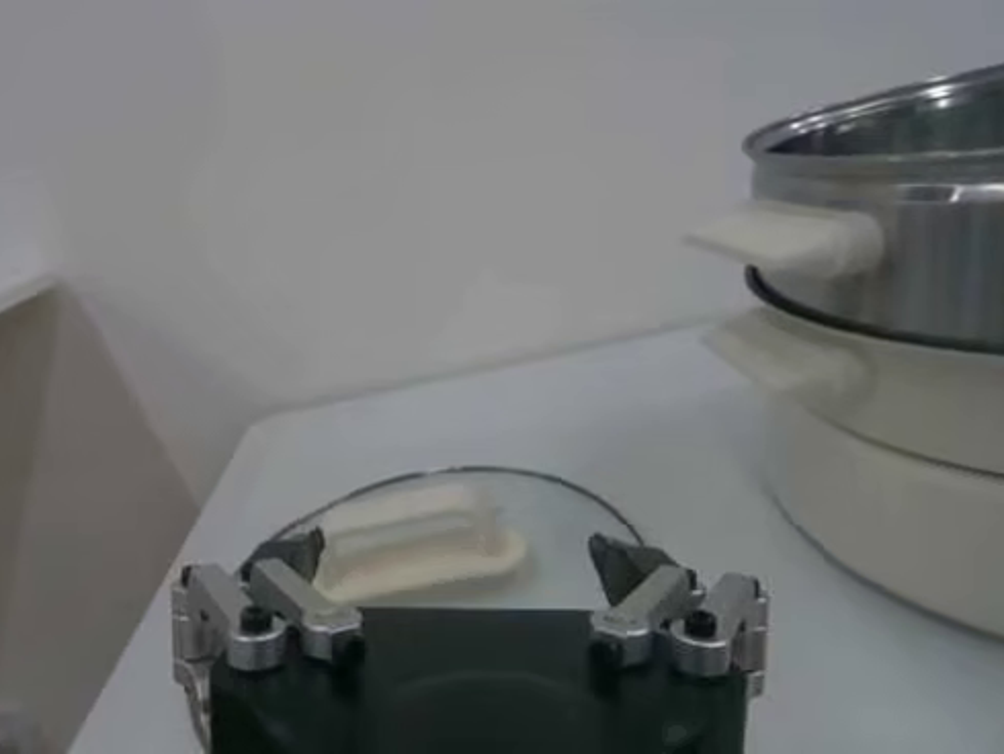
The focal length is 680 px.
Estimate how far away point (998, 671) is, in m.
0.287
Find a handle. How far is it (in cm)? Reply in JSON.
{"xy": [814, 242], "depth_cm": 26.6}
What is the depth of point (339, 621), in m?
0.149
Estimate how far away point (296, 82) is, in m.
0.634
